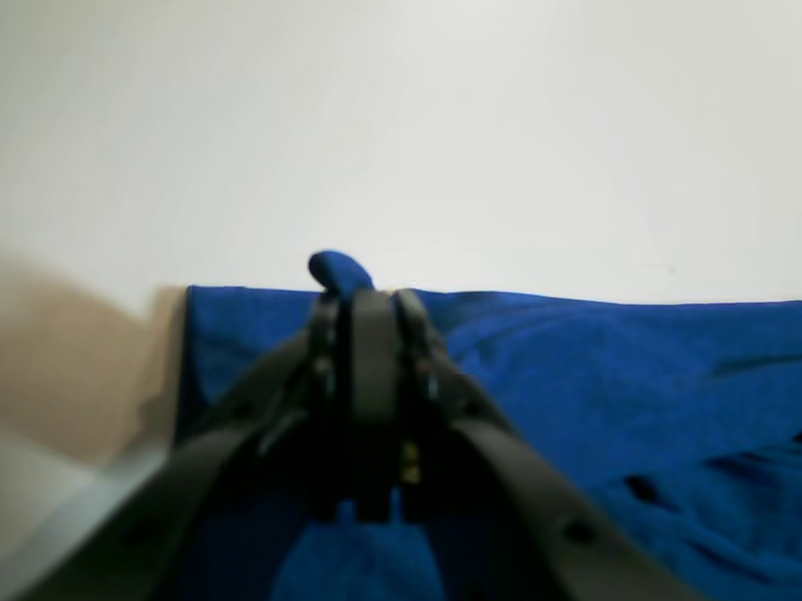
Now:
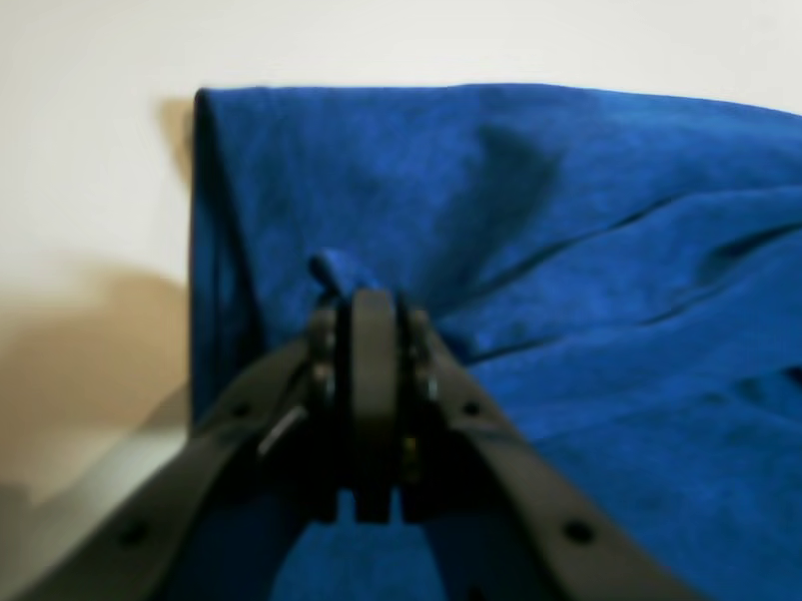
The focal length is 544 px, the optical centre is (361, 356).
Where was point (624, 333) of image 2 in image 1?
hidden
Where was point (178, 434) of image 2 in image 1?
out of view
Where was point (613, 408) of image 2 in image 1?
out of view
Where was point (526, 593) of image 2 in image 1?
on the gripper
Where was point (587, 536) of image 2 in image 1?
on the gripper
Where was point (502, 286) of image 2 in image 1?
hidden
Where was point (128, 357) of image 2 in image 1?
hidden
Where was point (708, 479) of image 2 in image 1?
out of view
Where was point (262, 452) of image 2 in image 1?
on the gripper
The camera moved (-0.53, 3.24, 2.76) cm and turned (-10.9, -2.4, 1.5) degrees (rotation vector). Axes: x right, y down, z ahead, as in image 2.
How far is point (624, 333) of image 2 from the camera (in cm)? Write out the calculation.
Match in image 1: hidden, so can't triangulate
Depth by eye ~ 16.4 cm
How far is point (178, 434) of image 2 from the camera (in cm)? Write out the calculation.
Match in image 1: out of view, so can't triangulate
Depth by eye ~ 16.0 cm
